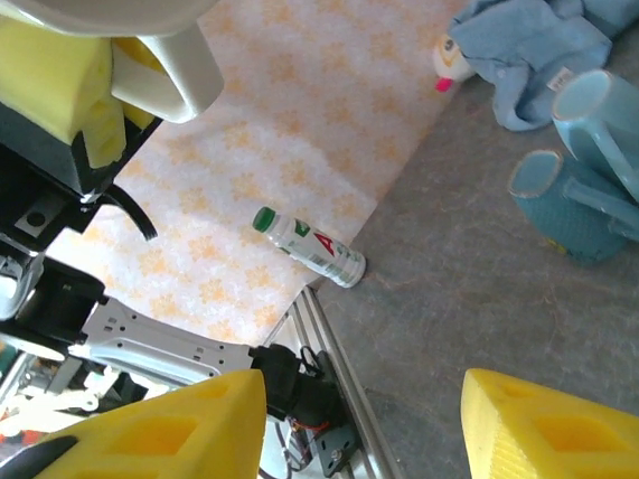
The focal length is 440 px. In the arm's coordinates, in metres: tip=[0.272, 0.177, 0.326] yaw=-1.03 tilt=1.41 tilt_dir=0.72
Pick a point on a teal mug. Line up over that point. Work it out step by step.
Teal mug: at (578, 208)
Going straight down, the gripper lands: below the image
Offset right in the image ≈ 0.016 m
Offset up in the image ≈ 0.250 m
Image right, in the arm's axes = (cos(yaw), sin(yaw)) = (cos(-1.03), sin(-1.03)) = (0.515, -0.857)
Image up, in the arm's axes = (-sin(yaw), cos(yaw)) = (0.857, 0.515)
Move = offset right * image right + offset up * image up = 0.016 * (0.515, -0.857) + 0.250 * (0.857, 0.515) = (0.222, 0.115) m
New position = tip + move = (0.272, 0.177) + (0.222, 0.115) = (0.494, 0.292) m
Length of the move = sqrt(0.222^2 + 0.115^2) = 0.250 m
Lined up to begin with (within 0.02 m)? 0.250 >= 0.02, so no
